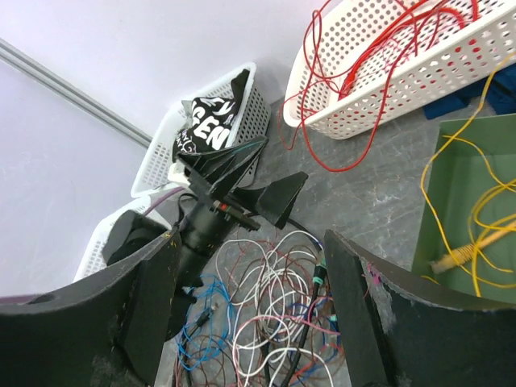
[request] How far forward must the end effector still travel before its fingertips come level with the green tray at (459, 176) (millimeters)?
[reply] Still 156 mm.
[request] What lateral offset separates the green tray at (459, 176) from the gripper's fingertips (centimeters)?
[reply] 22.8 cm to the right, more or less.
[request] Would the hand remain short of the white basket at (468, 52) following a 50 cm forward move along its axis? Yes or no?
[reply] No.
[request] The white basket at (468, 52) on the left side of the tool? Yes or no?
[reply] No.
